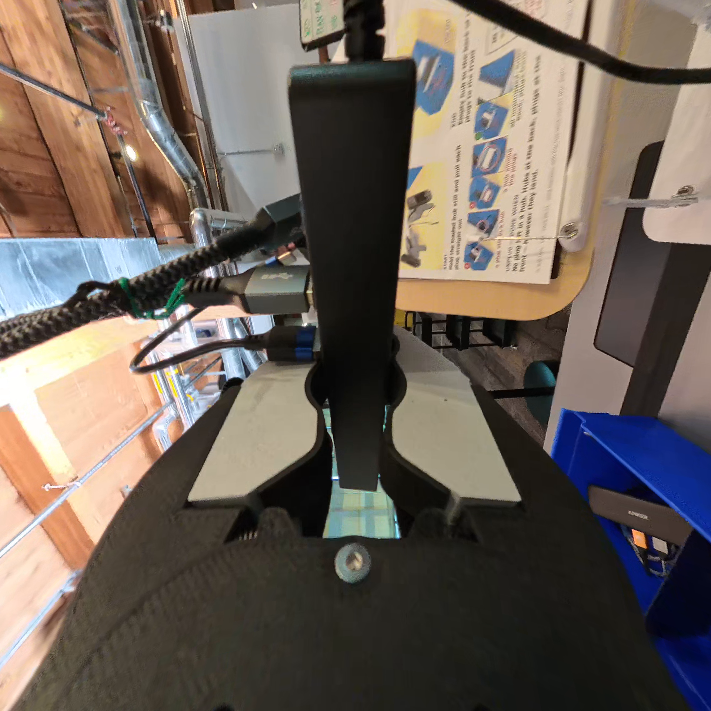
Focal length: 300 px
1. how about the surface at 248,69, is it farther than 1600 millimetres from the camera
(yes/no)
Yes.
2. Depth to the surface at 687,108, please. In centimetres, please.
Approx. 29.9 centimetres.
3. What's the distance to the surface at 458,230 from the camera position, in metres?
Approx. 0.309 metres.
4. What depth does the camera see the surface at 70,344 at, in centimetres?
Approx. 182.9 centimetres.
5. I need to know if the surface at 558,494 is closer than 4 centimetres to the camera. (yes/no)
No.
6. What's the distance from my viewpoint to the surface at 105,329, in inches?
Approx. 82.3 inches.
